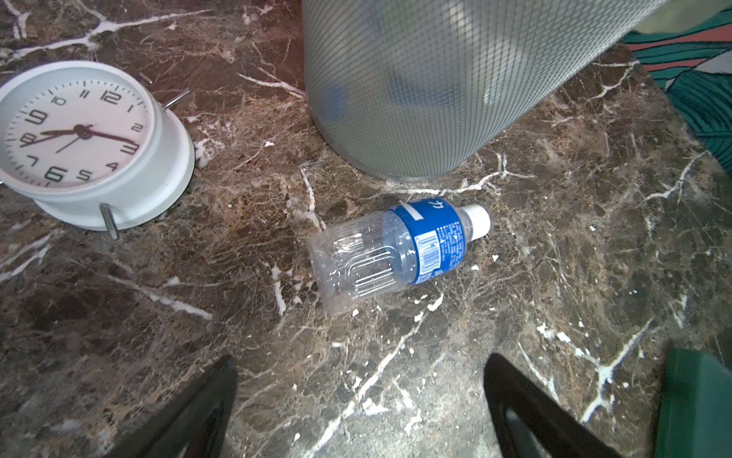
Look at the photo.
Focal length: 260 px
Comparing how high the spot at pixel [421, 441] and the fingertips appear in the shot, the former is lower.
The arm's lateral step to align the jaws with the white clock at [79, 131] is 19.4 cm left.
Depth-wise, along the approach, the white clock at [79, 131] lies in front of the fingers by 12.9 cm.
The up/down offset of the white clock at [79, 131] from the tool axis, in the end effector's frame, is 5.9 cm up.
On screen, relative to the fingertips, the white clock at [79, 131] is higher.
